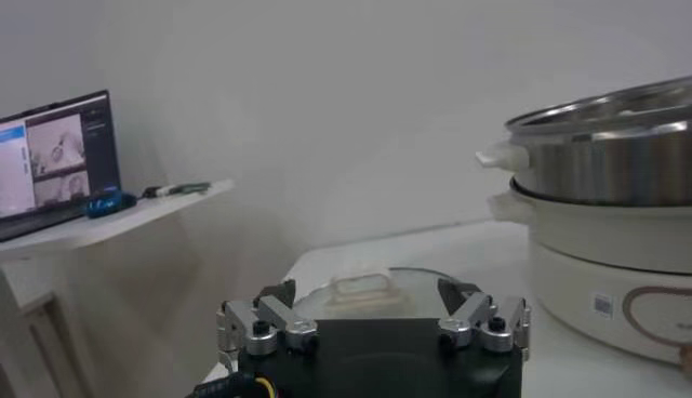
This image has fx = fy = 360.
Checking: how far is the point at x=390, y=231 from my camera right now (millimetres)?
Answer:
810 mm
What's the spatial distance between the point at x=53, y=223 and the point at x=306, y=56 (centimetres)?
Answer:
56.2 cm
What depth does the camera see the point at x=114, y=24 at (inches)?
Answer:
31.6 in
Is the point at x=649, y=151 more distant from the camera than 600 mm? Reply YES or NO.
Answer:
NO
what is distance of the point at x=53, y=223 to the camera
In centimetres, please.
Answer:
61.0 cm
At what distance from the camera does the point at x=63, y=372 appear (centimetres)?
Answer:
105.5 cm
